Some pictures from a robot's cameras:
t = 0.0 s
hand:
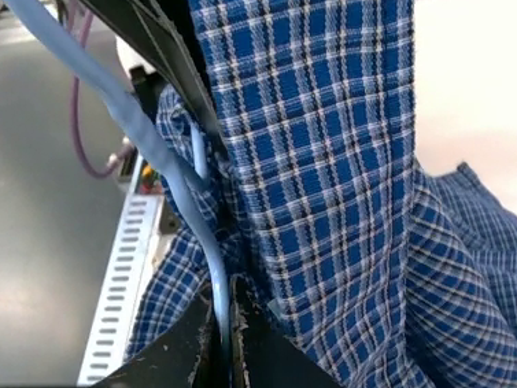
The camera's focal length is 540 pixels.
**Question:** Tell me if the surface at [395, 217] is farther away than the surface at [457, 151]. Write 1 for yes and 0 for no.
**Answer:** 0

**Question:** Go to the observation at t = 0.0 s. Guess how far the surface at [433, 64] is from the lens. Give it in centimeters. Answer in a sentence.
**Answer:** Along the camera's viewing axis, the surface at [433, 64] is 59.4 centimetres out.

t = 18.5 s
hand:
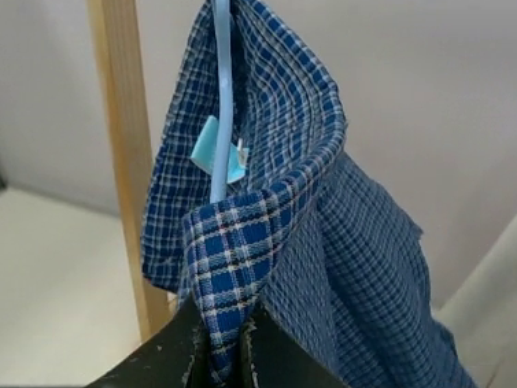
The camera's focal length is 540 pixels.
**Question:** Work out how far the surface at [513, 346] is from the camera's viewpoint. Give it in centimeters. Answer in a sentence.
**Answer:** Seen from the camera, the surface at [513, 346] lies at a depth of 60.5 centimetres.

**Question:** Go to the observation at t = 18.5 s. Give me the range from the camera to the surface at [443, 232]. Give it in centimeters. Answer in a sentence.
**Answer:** The surface at [443, 232] lies at roughly 77.2 centimetres from the camera.

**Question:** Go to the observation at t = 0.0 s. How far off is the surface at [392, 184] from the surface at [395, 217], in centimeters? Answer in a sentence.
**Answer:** Between the surface at [395, 217] and the surface at [392, 184], the distance is 0.9 centimetres.

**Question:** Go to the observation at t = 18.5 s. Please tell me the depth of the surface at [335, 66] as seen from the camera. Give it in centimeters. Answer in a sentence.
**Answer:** The range from the camera to the surface at [335, 66] is 70.6 centimetres.

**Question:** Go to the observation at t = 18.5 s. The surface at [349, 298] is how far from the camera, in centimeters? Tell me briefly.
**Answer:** The surface at [349, 298] is at a depth of 18.5 centimetres.

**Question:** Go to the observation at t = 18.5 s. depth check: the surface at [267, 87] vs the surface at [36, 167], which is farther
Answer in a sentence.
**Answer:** Of the surface at [267, 87] and the surface at [36, 167], the one with the larger depth is the surface at [36, 167].

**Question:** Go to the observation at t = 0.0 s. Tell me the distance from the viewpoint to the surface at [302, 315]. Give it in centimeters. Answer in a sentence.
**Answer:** The distance between the camera and the surface at [302, 315] comes out to 10.9 centimetres.

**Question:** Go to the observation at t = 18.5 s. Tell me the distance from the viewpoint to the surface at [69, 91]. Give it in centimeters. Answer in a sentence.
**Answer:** The range from the camera to the surface at [69, 91] is 90.3 centimetres.

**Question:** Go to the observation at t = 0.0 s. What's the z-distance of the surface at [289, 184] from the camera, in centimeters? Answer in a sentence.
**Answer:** Looking through the camera, the surface at [289, 184] is about 10.2 centimetres away.

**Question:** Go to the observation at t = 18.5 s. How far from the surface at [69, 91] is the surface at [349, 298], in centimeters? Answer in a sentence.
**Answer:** As the crow flies, the surface at [349, 298] to the surface at [69, 91] is 82.6 centimetres.

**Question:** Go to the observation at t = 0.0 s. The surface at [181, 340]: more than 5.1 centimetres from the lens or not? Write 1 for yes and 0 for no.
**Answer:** 1

